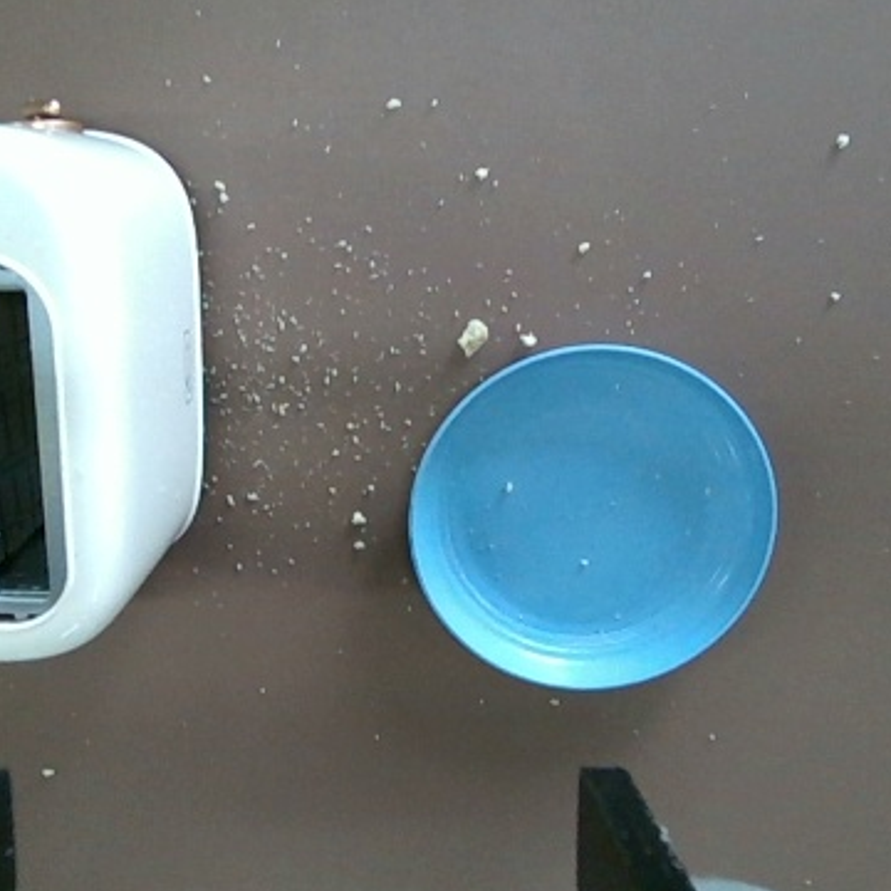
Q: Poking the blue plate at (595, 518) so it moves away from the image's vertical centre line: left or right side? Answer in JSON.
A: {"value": "left"}
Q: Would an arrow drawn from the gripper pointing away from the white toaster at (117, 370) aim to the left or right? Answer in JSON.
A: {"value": "right"}
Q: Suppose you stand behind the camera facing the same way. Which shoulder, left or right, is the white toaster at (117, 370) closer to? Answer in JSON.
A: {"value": "left"}
